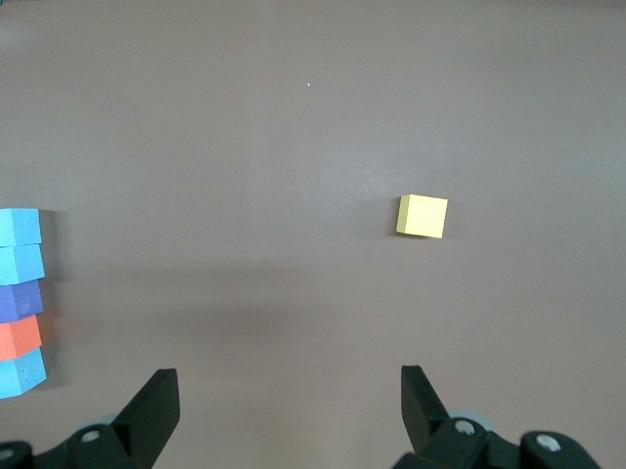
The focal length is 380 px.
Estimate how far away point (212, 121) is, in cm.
63.4
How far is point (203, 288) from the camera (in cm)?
65.6
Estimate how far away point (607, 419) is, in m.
0.69
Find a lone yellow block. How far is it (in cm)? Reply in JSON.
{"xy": [421, 217], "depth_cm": 59.2}
